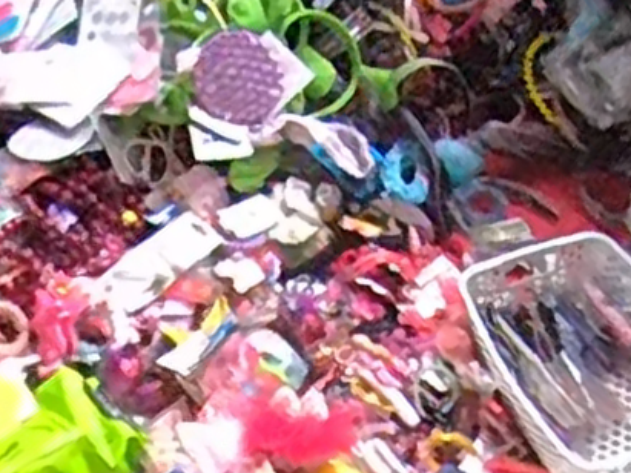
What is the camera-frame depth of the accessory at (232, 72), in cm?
111.0
